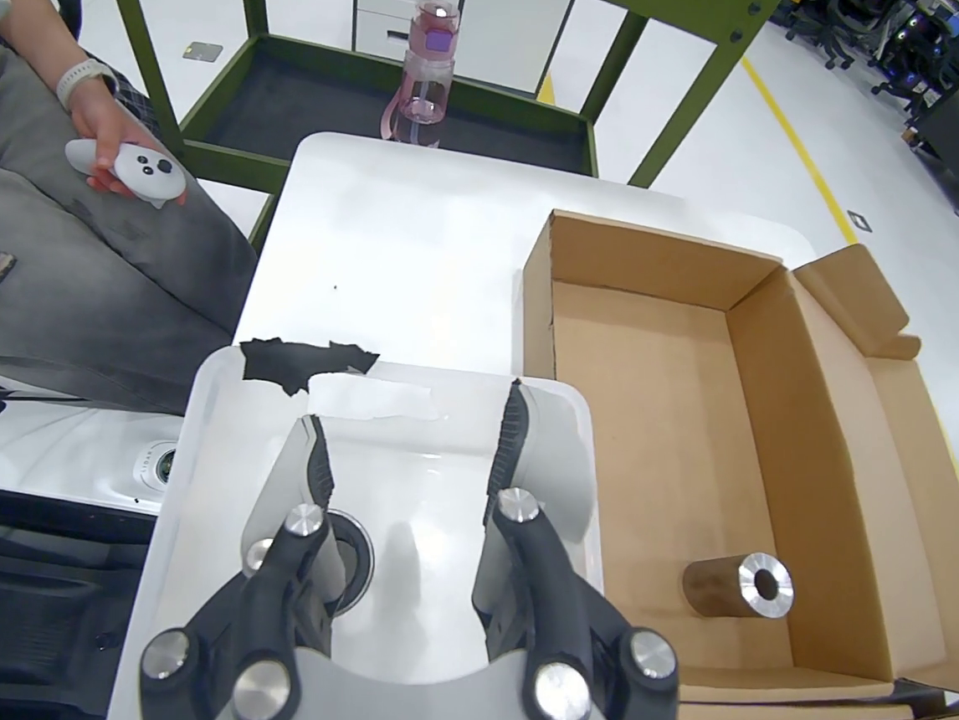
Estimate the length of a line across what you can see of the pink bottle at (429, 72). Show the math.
Actual span ~ 7.3 cm
Opposite edges: (404, 67), (452, 78)
Apparent span = sqrt((452 - 404)**2 + (78 - 67)**2) = 49 px
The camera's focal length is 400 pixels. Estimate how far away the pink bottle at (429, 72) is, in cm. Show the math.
Depth = focal length * actual span / apparent span = 400 * 7.3 / 49 = 59.6 cm
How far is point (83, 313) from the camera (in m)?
0.439
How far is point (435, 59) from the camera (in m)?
0.535
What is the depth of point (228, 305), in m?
0.579
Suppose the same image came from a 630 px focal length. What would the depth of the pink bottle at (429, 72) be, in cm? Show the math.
Depth = focal length * actual span / apparent span = 630 * 7.3 / 49 = 93.9 cm
